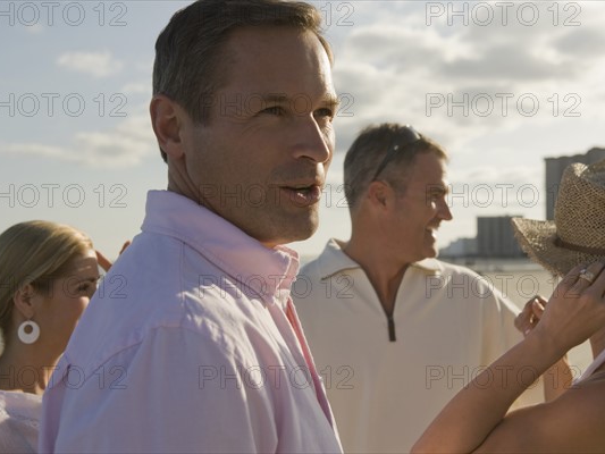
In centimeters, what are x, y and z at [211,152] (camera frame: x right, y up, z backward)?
(-18, 15, -150)

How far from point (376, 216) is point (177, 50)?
8.01ft

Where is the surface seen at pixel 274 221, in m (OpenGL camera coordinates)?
(-0.06, 0.01, -1.53)

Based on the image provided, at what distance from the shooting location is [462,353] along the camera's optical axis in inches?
146

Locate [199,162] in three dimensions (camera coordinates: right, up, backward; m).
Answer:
(-0.20, 0.13, -1.51)

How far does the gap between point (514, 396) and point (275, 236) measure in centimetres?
113

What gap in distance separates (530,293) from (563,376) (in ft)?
68.2

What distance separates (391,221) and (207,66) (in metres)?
2.44

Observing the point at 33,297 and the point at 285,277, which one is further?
the point at 33,297

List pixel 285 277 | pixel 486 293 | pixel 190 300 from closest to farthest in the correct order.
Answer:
pixel 190 300, pixel 285 277, pixel 486 293

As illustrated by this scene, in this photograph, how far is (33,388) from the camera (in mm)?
3009

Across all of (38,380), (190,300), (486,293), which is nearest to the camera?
(190,300)

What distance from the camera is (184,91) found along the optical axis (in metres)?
1.53

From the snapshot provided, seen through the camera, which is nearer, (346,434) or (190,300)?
(190,300)

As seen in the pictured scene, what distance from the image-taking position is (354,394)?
11.7ft

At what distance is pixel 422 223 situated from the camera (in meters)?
3.87

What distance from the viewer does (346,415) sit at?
3559 millimetres

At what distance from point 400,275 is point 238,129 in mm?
2520

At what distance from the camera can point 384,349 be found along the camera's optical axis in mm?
3643

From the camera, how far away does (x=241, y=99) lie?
1.48 m

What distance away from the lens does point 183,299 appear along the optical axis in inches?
46.8

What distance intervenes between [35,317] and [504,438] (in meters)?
1.92
